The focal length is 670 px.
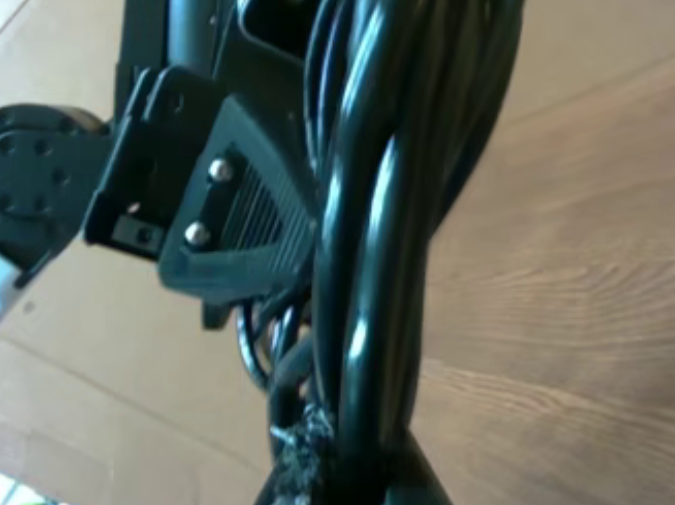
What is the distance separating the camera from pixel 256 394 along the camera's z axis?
99.7 centimetres

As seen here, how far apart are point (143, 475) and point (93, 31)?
0.63 meters

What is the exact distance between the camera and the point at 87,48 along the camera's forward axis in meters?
0.96

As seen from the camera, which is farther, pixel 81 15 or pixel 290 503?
pixel 81 15

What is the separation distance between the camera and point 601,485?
1.573 ft

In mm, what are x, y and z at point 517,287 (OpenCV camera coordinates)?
(195, 38, 721)

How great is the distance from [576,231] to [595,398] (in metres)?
0.20

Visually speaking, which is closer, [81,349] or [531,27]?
[531,27]

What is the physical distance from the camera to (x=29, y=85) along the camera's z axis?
934 millimetres

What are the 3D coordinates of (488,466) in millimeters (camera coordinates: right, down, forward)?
(137, 193, 610)

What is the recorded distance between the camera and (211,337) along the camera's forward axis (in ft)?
3.21

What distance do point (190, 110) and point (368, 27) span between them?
0.15m

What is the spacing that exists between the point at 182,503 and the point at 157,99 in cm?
85.9

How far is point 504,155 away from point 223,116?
775mm

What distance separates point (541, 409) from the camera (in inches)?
22.98

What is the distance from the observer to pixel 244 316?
0.693 feet

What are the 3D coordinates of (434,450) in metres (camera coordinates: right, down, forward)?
(0.102, 0.205, 0.705)

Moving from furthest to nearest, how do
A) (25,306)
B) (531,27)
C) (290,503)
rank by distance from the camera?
(25,306) > (531,27) > (290,503)

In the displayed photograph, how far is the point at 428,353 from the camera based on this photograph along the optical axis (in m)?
0.83

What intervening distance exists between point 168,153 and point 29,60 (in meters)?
0.83

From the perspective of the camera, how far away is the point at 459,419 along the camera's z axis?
0.69 metres

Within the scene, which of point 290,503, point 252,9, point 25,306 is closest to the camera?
point 290,503

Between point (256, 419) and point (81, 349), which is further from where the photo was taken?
point (256, 419)
